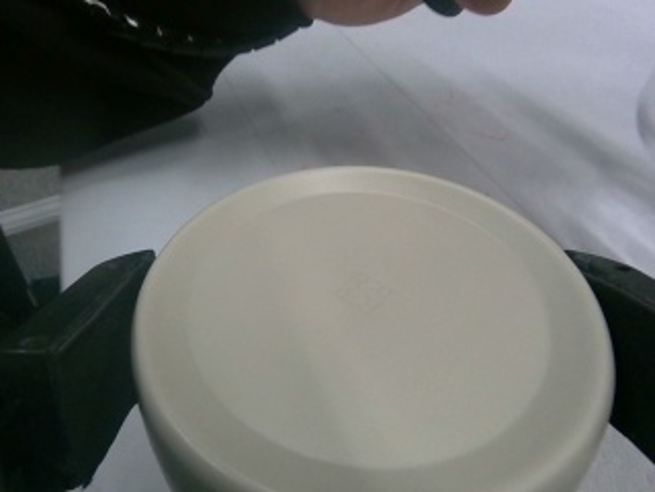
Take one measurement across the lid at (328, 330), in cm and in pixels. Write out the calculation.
Physical size ≈ 7.4 cm
Endpoints: (136, 330), (604, 330)
Size in the image = 604 − 136 = 468 px
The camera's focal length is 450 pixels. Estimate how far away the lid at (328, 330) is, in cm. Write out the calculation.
Distance = focal length × physical size / size in the image = 450 × 7.4 / 468 = 7.1 cm
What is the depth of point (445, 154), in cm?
22.9
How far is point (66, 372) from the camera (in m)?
0.061
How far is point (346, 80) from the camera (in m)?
0.281
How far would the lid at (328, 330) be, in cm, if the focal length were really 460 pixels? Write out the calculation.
Distance = focal length × physical size / size in the image = 460 × 7.4 / 468 = 7.3 cm
